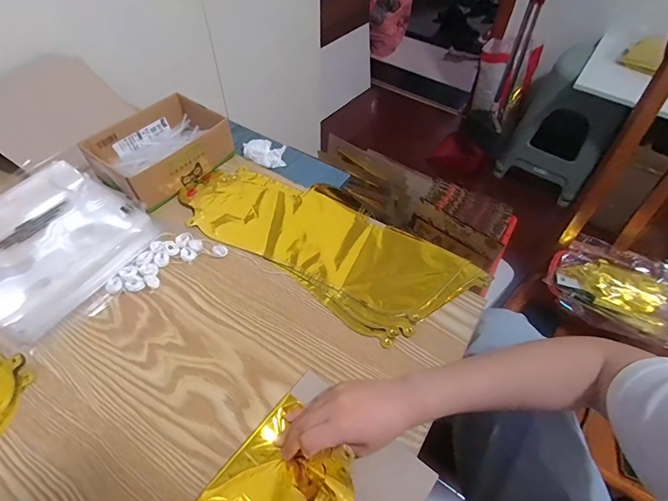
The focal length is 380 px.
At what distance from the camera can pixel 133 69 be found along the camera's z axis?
935mm

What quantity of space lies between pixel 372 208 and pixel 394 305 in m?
0.337

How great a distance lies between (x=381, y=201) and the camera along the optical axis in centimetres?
76.7

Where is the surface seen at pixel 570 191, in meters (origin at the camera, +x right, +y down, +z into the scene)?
(1.155, -0.288, 1.844)

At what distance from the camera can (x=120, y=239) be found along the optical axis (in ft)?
1.691

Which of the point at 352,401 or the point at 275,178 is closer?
the point at 352,401

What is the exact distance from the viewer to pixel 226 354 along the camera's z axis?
436 mm

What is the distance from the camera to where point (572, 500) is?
1.377ft

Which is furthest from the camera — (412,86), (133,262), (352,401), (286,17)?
(412,86)

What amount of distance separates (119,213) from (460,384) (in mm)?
498

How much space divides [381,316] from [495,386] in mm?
149

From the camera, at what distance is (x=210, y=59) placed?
0.950 meters

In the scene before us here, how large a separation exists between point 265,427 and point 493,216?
0.764m

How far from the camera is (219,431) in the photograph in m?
0.385

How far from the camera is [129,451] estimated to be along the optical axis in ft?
1.217

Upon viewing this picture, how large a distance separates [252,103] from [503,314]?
56.29 inches

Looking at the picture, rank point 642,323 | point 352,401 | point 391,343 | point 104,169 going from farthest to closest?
point 642,323 > point 104,169 > point 391,343 > point 352,401

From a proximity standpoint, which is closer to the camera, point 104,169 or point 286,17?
point 104,169

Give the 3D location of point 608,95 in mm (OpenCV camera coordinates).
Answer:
(1036, -587, 1424)

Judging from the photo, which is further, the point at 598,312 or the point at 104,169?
the point at 598,312

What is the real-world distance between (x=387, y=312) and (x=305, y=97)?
1.272 metres

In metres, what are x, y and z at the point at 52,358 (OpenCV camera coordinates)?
(-0.318, 0.122, 0.425)

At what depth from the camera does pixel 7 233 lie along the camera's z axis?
516 mm
